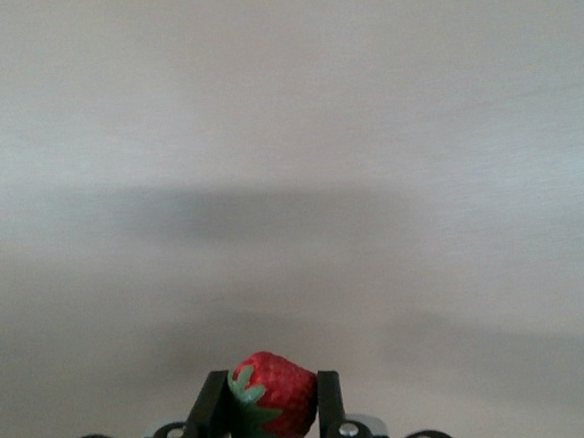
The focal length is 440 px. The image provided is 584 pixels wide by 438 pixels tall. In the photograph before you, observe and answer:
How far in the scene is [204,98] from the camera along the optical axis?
0.812 ft

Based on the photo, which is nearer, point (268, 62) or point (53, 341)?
point (268, 62)

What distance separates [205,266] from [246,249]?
0.027 metres

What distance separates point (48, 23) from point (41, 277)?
5.99 inches

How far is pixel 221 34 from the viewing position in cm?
24.3

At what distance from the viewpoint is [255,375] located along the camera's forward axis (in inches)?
5.43

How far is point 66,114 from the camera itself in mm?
265

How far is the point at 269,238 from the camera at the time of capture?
246 mm

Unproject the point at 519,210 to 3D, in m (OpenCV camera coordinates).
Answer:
(0.115, -0.004, 0.220)

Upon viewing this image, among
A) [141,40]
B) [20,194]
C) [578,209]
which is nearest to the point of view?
[578,209]

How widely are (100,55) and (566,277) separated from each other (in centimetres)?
28.1

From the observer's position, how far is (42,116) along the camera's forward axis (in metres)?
0.268

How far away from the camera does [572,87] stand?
21.1 centimetres

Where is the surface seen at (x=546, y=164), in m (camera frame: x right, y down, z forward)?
(0.126, -0.027, 0.216)

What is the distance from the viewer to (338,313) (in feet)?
0.790

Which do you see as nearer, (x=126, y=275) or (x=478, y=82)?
(x=478, y=82)

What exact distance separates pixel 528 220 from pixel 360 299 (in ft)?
0.310

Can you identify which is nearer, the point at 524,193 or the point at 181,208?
the point at 524,193

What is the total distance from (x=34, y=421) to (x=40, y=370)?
0.036 meters

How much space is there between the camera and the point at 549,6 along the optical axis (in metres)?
0.211

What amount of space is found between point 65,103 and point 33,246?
0.297 ft

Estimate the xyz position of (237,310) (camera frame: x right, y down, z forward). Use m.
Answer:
(-0.031, 0.053, 0.252)

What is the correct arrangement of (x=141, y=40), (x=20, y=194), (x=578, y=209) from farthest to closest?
(x=20, y=194)
(x=141, y=40)
(x=578, y=209)
